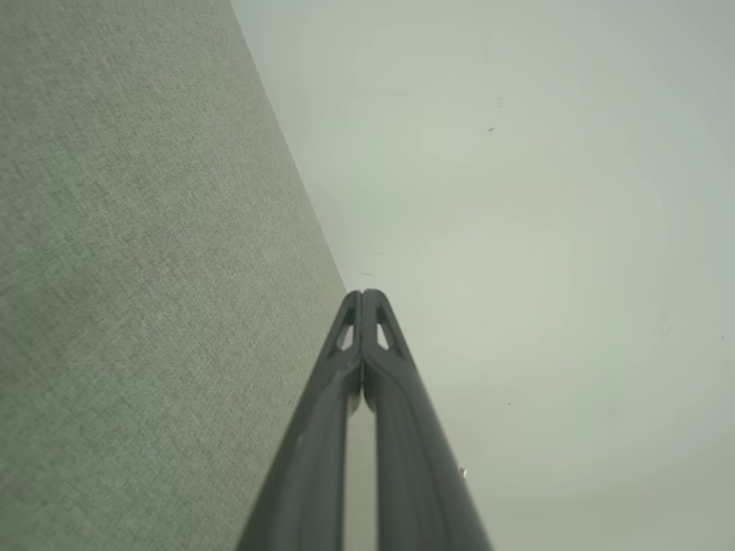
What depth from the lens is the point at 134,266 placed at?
179 millimetres

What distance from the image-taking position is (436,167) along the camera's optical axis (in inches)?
22.79

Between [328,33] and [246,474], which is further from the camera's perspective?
[328,33]

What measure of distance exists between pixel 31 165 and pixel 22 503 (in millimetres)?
126

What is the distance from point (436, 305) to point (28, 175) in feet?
1.997

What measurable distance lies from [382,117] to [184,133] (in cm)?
37.0

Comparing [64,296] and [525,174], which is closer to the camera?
[64,296]

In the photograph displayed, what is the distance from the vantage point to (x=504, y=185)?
58.4 centimetres

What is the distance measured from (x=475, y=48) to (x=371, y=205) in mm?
257

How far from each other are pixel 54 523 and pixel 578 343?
0.741 metres

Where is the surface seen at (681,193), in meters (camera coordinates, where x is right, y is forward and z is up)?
(0.447, 0.528, 0.116)

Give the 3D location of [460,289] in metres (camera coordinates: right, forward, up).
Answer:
(0.165, 0.663, -0.026)

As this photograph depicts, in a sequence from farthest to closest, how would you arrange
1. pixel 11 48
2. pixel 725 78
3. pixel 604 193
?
pixel 604 193, pixel 725 78, pixel 11 48

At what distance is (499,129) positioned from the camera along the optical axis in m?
0.551

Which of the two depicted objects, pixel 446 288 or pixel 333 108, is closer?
pixel 333 108

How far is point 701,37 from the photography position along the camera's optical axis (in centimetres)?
44.0

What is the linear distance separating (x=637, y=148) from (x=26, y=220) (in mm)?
647

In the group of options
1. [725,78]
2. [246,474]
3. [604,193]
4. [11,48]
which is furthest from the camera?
[604,193]

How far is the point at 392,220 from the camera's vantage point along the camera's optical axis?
615 millimetres

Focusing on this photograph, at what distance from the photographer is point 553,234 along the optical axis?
1.994 feet

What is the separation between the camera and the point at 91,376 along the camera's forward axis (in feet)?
0.476

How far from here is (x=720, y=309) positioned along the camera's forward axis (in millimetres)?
591

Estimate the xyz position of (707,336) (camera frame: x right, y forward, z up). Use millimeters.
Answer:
(581, 620, -104)
